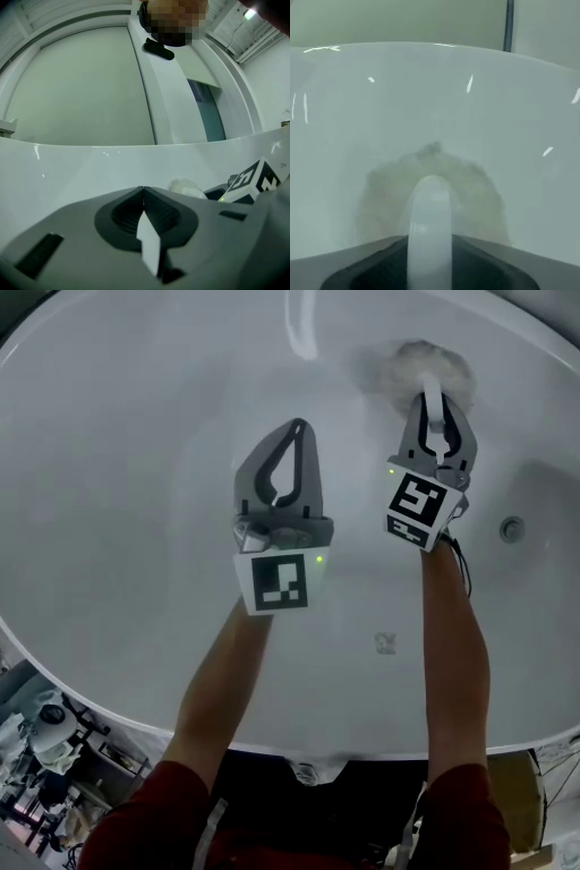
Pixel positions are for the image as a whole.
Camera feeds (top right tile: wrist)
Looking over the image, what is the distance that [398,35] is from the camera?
46.8cm

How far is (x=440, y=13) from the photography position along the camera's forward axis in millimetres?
436

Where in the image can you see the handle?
(430, 224)

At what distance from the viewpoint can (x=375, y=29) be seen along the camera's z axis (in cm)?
49.2

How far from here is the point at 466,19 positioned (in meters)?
0.418

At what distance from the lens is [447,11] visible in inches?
17.00

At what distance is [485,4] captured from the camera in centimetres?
40.3

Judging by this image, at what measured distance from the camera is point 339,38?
521mm
